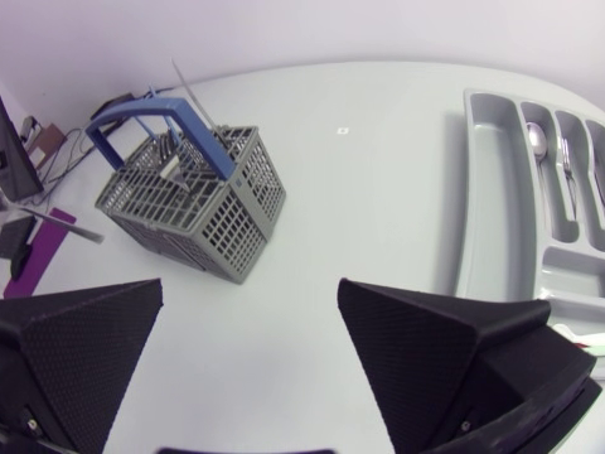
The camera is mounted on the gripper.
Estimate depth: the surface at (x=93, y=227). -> 0.510m
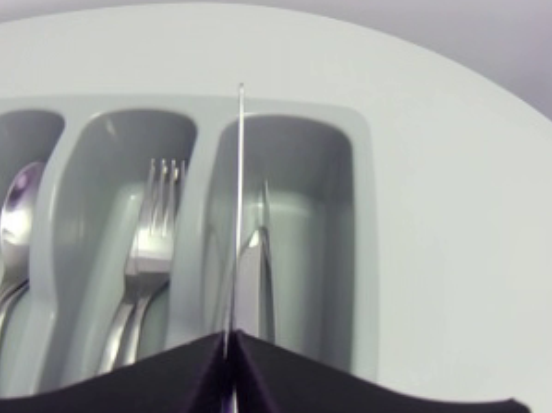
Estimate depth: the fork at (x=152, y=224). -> 0.197m
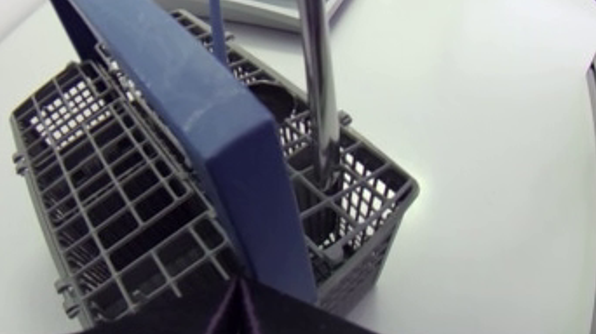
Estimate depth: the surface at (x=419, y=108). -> 0.353m
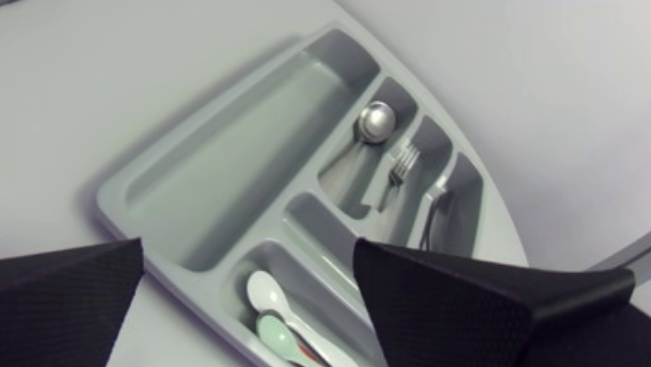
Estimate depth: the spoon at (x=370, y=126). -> 0.427m
